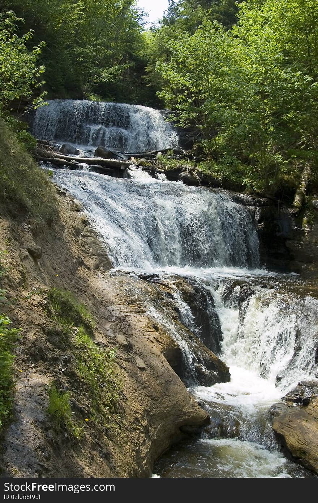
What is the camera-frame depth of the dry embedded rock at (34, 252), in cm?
630.5
